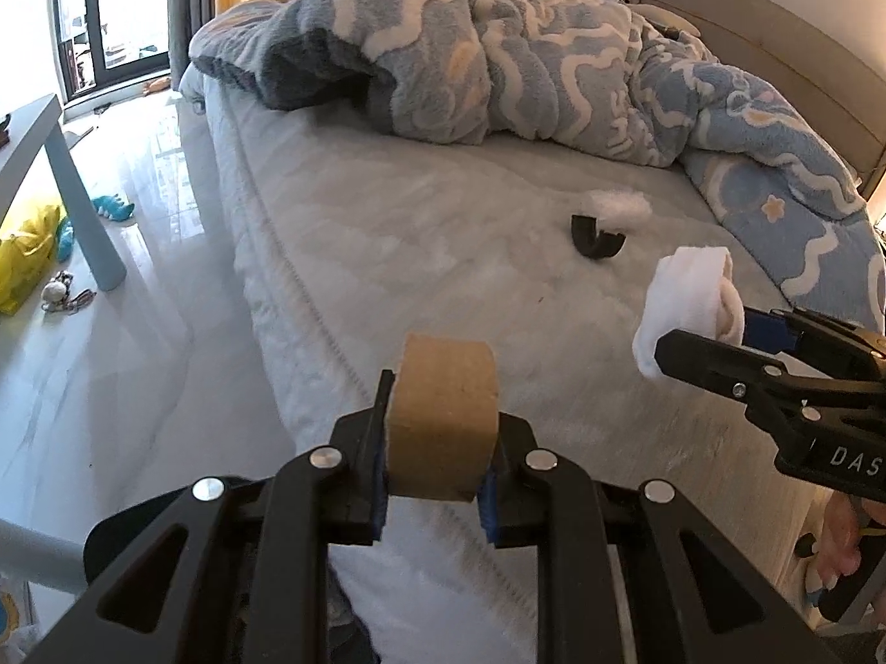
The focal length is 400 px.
1. If the image were flipped left-to-right, on which side of the black clip would the squashed cardboard tube be, right or left?
Right
2. A curtain drawn across the picture starting from the right side would cover which first, the squashed cardboard tube or the black clip?
The black clip
3. If the two objects were slid sideways until they lined up along the camera's line of sight, which would be blocked from view, the squashed cardboard tube or the black clip?
The black clip
4. If the camera may only move in a straight line, which of the black clip or the squashed cardboard tube is the longer trip to bump?
The black clip
